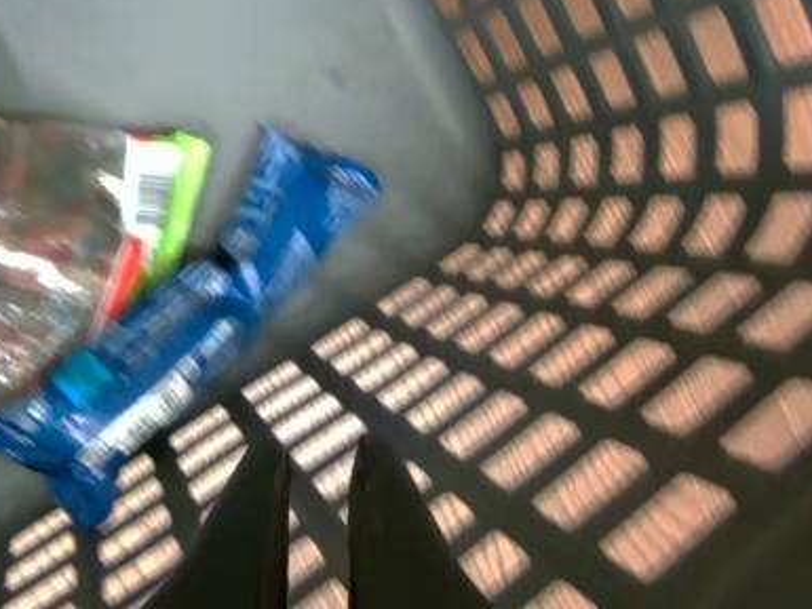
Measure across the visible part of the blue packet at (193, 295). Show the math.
True span ≈ 17.2 cm
Endpoints: (43, 471), (318, 151)
Apparent span = √((318 - 43)² + (471 - 151)²) = 422 px
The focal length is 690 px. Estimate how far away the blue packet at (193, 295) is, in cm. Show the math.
Depth = focal length × true span / apparent span = 690 × 17.2 / 422 = 28.1 cm
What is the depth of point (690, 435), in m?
0.156
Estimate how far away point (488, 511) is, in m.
0.167
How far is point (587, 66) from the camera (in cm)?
27.4
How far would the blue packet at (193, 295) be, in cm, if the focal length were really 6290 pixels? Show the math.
Depth = focal length × true span / apparent span = 6290 × 17.2 / 422 = 256.4 cm
